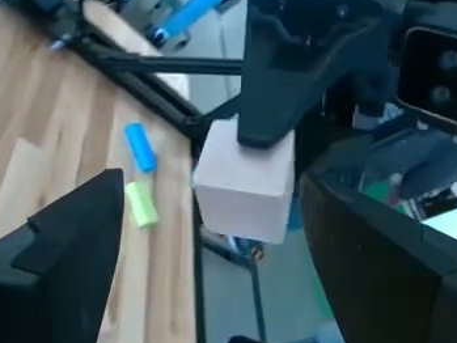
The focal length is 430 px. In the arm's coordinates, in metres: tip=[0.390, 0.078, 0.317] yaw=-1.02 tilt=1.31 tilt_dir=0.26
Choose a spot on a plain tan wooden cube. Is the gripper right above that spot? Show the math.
Plain tan wooden cube: at (244, 174)
Spot straight below the gripper: below the picture
Offset right in the picture ≈ 0.026 m
Offset up in the picture ≈ 0.026 m
Picture right, in the arm's axes = (cos(yaw), sin(yaw)) = (cos(-1.02), sin(-1.02)) = (0.523, -0.852)
Picture up, in the arm's axes = (-sin(yaw), cos(yaw)) = (0.852, 0.523)
Move = offset right × picture right + offset up × picture up = 0.026 × (0.523, -0.852) + 0.026 × (0.852, 0.523) = (0.036, -0.009) m
Goal = tip + move = (0.390, 0.078) + (0.036, -0.009) = (0.426, 0.069) m
Distance to move = √(0.036² + (-0.009)²) = 0.037 m
Lined up (within 0.02 m)? 0.037 ≥ 0.02, so no
